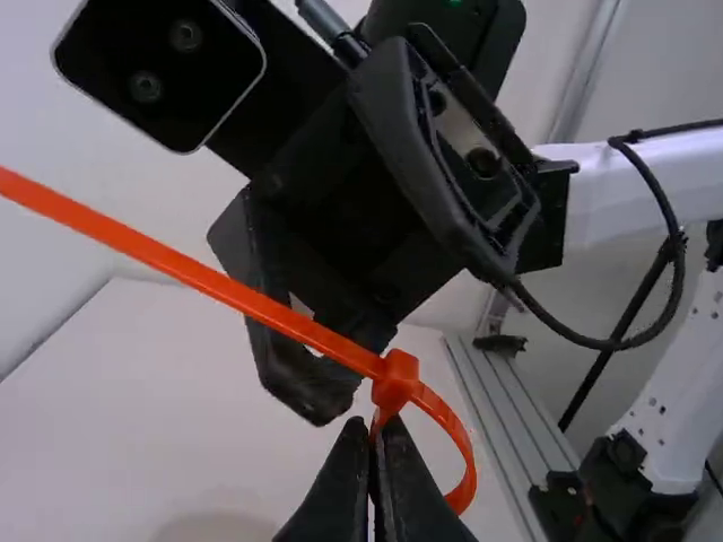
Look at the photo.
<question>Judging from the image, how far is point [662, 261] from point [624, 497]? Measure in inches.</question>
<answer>18.5</answer>
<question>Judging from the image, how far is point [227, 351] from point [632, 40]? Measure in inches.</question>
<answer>33.8</answer>
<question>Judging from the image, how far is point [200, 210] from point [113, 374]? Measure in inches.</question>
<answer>13.3</answer>
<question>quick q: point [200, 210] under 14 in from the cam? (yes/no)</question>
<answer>no</answer>
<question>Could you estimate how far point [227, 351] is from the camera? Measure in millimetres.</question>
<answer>733</answer>
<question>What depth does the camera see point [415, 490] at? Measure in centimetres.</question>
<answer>6.2</answer>
